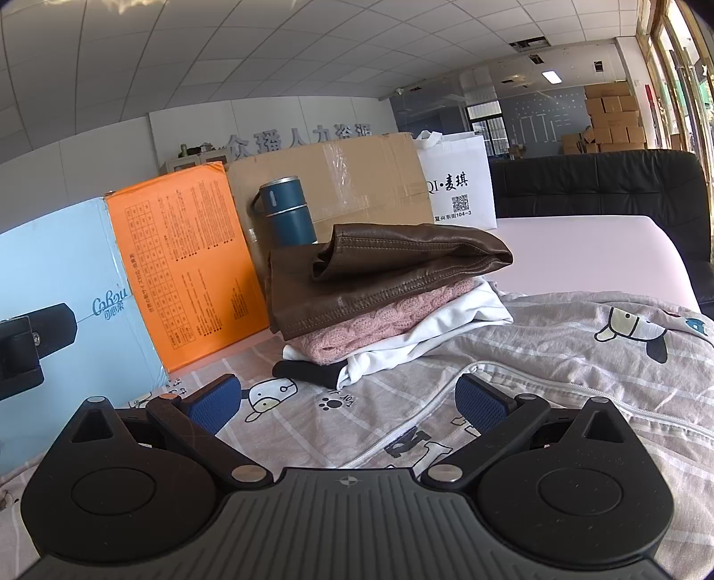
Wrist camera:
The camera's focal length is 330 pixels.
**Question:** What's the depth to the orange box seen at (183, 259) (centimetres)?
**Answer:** 45.5 cm

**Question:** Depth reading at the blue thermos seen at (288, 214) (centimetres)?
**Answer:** 46.5 cm

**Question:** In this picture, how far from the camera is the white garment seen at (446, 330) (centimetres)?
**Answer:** 31.6 cm

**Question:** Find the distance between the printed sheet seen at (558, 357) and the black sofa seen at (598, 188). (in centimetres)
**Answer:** 154.6 cm

